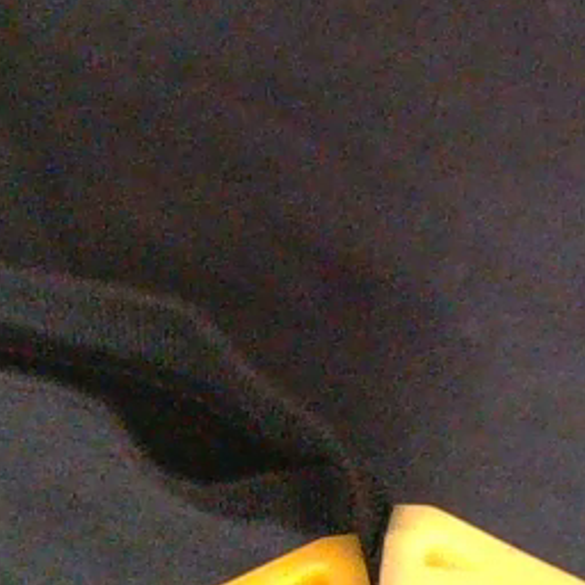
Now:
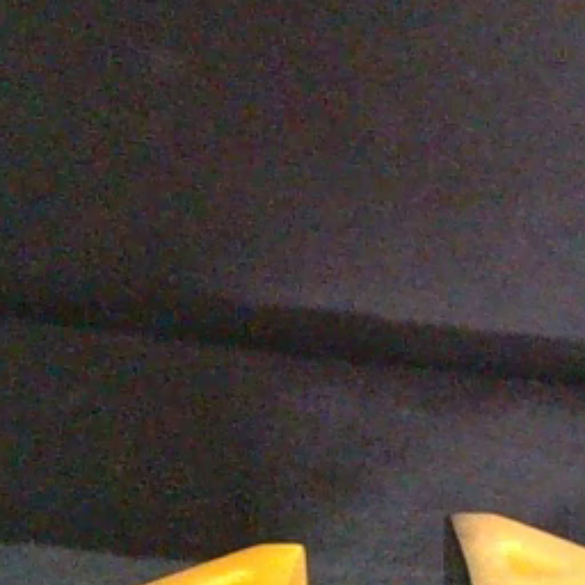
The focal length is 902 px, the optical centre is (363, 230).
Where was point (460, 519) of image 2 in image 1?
on the gripper
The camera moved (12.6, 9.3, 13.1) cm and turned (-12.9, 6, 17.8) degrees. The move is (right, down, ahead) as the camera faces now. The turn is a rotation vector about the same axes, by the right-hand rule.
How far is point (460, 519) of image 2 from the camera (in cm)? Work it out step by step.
Same point in image 1: it moves with the camera, so can't triangulate
Depth ≈ 9.1 cm
